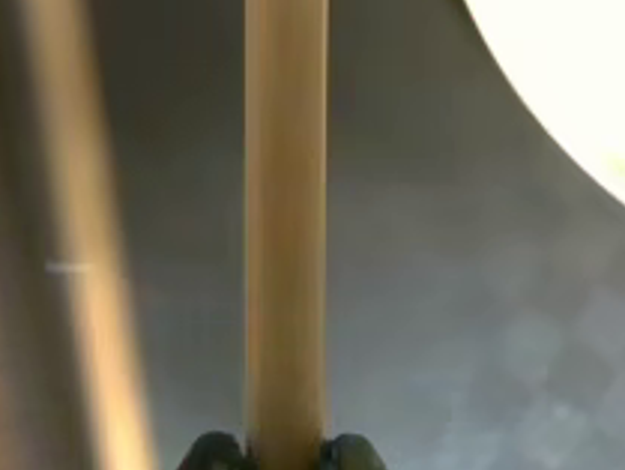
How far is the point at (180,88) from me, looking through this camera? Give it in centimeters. 20.0 centimeters
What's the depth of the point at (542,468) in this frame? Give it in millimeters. 202 millimeters
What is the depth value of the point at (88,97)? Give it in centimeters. 19.9 centimeters
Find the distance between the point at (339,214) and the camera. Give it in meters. 0.201 meters
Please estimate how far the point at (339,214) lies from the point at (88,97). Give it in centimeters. 5.7 centimeters
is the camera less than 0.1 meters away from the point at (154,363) no
